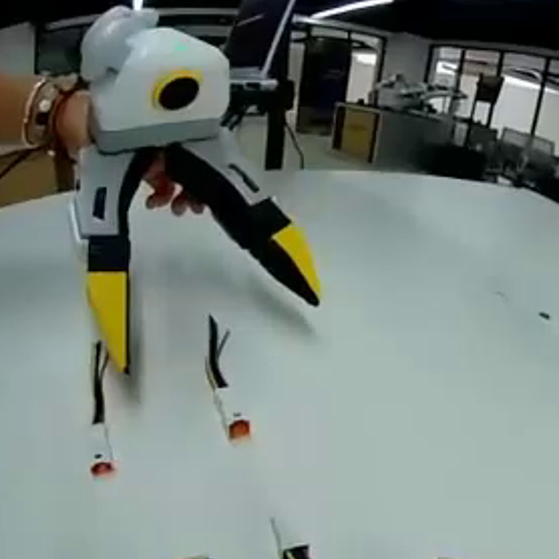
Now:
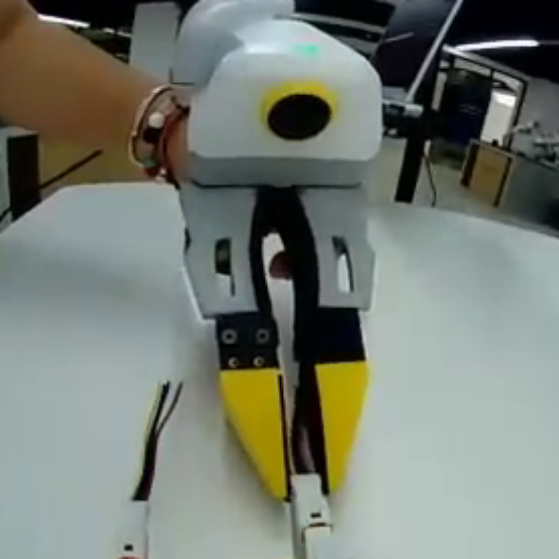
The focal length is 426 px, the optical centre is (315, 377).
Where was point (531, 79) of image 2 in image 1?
[390, 34]
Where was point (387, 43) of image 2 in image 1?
[239, 26]
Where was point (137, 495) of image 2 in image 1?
[95, 420]
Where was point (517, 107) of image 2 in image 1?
[379, 64]
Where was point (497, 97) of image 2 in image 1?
[358, 57]
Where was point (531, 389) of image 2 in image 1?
[408, 288]
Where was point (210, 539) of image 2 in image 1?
[161, 437]
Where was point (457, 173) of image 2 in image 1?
[327, 138]
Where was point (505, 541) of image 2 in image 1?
[406, 395]
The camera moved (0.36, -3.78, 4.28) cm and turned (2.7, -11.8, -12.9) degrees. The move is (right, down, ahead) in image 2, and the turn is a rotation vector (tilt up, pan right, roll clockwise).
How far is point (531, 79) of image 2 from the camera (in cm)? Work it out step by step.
Same point in image 1: (390, 34)
Lens distortion: too large to triangulate
Depth by eye ≈ 454.4 cm
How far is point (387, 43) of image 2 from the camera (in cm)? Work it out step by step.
Same point in image 1: (239, 26)
Lens distortion: too large to triangulate
Depth by eye ≈ 60.1 cm
